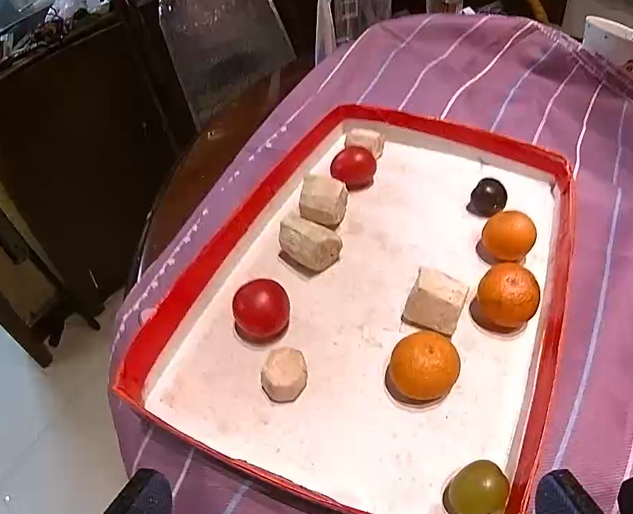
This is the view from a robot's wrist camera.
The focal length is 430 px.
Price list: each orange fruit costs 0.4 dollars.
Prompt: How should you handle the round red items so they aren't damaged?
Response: Grip gently, without squeezing.

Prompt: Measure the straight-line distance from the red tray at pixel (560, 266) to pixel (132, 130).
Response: 113.8 cm

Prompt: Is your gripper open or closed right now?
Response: It is open.

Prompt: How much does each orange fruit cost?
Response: 0.4 dollars

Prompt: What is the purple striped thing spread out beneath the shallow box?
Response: It is a cloth covering the table.

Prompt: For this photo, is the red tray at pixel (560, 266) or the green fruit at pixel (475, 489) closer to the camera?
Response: The green fruit

